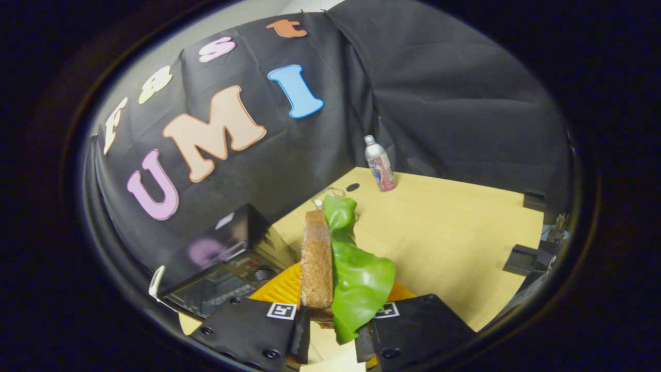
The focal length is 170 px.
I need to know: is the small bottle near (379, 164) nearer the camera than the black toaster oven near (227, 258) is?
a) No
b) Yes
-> a
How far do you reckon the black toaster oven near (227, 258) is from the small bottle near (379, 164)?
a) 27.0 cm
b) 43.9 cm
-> b
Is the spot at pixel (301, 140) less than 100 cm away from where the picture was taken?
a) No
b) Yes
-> b
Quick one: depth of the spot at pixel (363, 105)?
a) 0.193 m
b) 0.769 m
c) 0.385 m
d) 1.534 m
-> b
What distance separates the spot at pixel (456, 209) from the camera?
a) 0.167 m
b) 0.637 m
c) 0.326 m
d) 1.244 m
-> c
